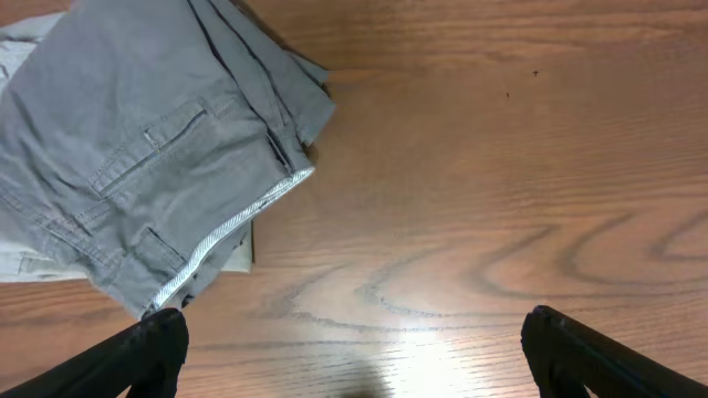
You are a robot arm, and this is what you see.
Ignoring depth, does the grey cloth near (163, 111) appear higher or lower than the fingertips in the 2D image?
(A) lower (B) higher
B
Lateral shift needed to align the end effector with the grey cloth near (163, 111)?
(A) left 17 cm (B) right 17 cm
A
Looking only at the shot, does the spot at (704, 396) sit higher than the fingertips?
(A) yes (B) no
B
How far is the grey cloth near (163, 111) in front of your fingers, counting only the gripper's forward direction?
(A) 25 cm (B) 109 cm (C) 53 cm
A
